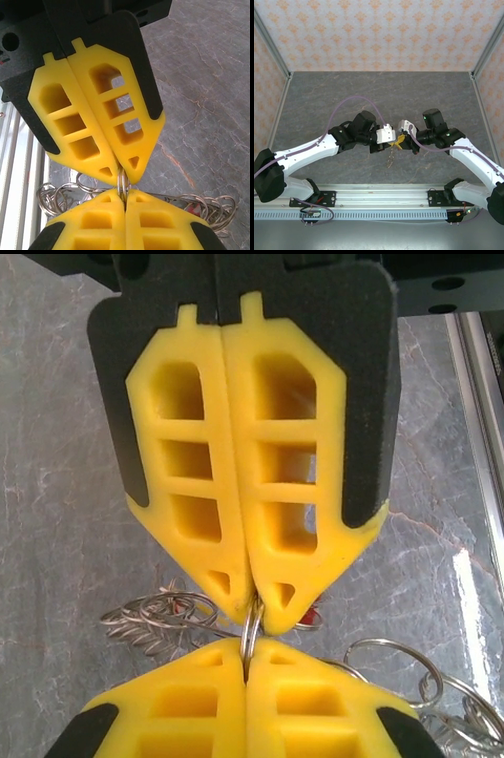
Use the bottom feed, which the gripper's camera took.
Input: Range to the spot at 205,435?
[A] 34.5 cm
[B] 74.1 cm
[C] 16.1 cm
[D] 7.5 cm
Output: D
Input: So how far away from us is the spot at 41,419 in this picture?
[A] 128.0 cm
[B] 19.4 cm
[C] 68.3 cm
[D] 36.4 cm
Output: D
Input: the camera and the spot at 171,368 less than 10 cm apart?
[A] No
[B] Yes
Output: B
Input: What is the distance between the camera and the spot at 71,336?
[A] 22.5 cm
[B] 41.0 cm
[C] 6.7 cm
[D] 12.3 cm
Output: B
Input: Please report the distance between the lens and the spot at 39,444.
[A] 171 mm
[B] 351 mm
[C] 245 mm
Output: B
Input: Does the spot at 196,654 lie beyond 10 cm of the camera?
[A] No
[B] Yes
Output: A
